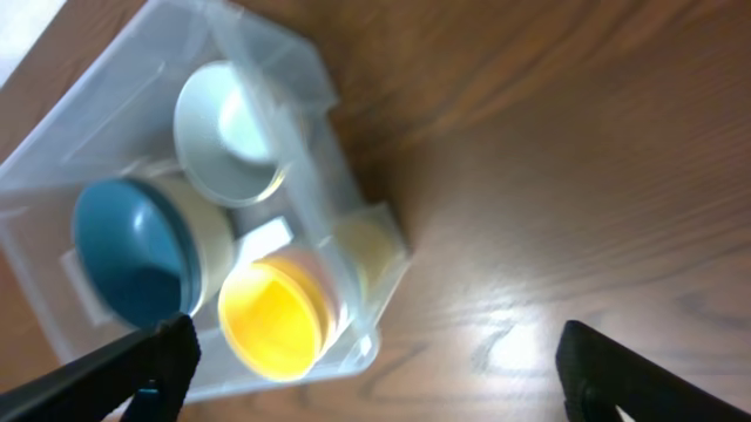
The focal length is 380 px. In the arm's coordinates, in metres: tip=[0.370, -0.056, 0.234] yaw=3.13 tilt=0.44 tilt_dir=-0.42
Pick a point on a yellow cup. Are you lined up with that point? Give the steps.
Yellow cup: at (275, 312)
Going straight down, the gripper lands at: (492, 182)
Gap right in the image ≈ -0.123 m
Gap up in the image ≈ -0.078 m
Image right, in the arm's axes = (cos(yaw), sin(yaw)) = (cos(3.13), sin(3.13)) = (-1.000, 0.012)
Image up, in the arm's axes = (-sin(yaw), cos(yaw)) = (-0.012, -1.000)
Move = gap right * image right + gap up * image up = -0.123 * (-1.000, 0.012) + (-0.078) * (-0.012, -1.000) = (0.124, 0.077) m
Target = tip + move = (0.370, -0.056) + (0.124, 0.077) = (0.494, 0.021) m
Distance to move = sqrt(0.124^2 + 0.077^2) = 0.146 m
Lined up (within 0.02 m)? 0.146 >= 0.02, so no
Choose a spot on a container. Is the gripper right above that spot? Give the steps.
Container: at (100, 140)
Going straight down, the gripper lands at: (492, 182)
Gap right in the image ≈ -0.365 m
Gap up in the image ≈ 0.028 m
Image right, in the arm's axes = (cos(yaw), sin(yaw)) = (cos(3.13), sin(3.13)) = (-1.000, 0.012)
Image up, in the arm's axes = (-sin(yaw), cos(yaw)) = (-0.012, -1.000)
Move = gap right * image right + gap up * image up = -0.365 * (-1.000, 0.012) + 0.028 * (-0.012, -1.000) = (0.365, -0.032) m
Target = tip + move = (0.370, -0.056) + (0.365, -0.032) = (0.735, -0.088) m
Distance to move = sqrt(0.365^2 + (-0.032)^2) = 0.366 m
Lined up (within 0.02 m)? 0.366 >= 0.02, so no
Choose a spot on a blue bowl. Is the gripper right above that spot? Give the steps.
Blue bowl: at (132, 233)
Going straight down, the gripper lands at: (492, 182)
Gap right in the image ≈ -0.390 m
Gap up in the image ≈ -0.084 m
Image right, in the arm's axes = (cos(yaw), sin(yaw)) = (cos(3.13), sin(3.13)) = (-1.000, 0.012)
Image up, in the arm's axes = (-sin(yaw), cos(yaw)) = (-0.012, -1.000)
Move = gap right * image right + gap up * image up = -0.390 * (-1.000, 0.012) + (-0.084) * (-0.012, -1.000) = (0.391, 0.079) m
Target = tip + move = (0.370, -0.056) + (0.391, 0.079) = (0.761, 0.023) m
Distance to move = sqrt(0.391^2 + 0.079^2) = 0.399 m
Lined up (within 0.02 m)? 0.399 >= 0.02, so no
